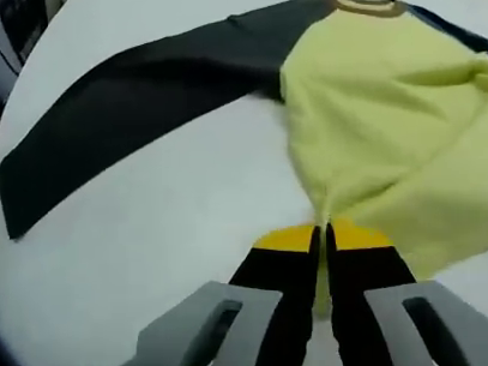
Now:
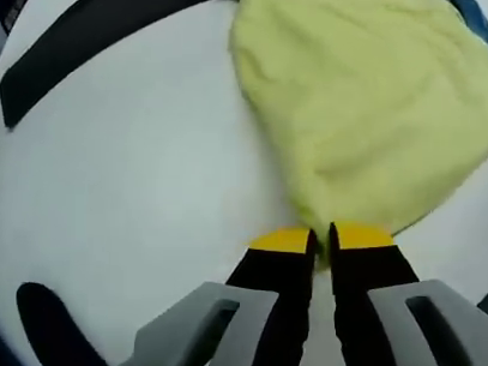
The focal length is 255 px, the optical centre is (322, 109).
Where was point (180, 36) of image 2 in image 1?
[212, 154]
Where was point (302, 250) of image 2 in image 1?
on the gripper
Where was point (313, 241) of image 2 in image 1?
on the gripper
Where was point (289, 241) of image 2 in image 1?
on the gripper
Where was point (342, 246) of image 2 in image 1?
on the gripper
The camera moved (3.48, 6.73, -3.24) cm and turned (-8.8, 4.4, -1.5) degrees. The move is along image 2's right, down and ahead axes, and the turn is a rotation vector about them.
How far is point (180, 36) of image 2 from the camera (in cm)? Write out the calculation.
Match in image 1: (212, 154)
Lens distortion: too large to triangulate
Depth ≈ 18.9 cm
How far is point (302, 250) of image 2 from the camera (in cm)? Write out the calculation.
Match in image 1: it moves with the camera, so can't triangulate
Depth ≈ 8.5 cm
